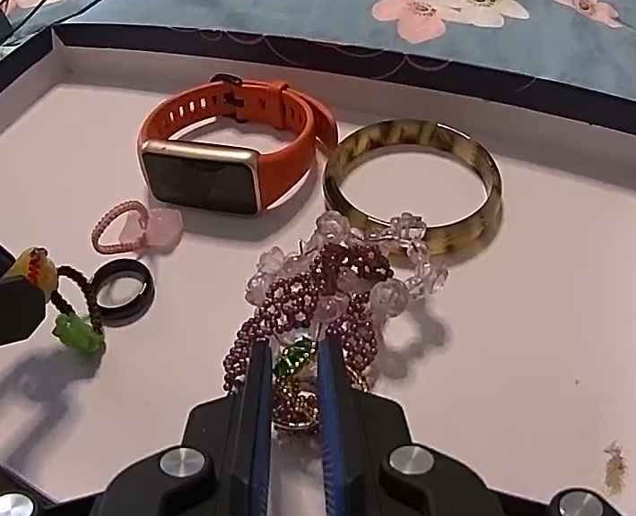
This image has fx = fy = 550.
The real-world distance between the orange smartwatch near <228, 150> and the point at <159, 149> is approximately 1 inch.
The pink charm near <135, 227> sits 7 inches from the camera.
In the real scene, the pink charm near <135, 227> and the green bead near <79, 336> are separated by 2 inches, point to point.
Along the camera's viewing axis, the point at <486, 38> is 15 inches out.
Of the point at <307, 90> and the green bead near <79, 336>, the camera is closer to the green bead near <79, 336>.
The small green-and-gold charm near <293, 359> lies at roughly 5 inches from the camera.
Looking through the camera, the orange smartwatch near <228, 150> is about 7 inches away.
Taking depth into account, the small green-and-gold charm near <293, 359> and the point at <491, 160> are 4 inches apart.
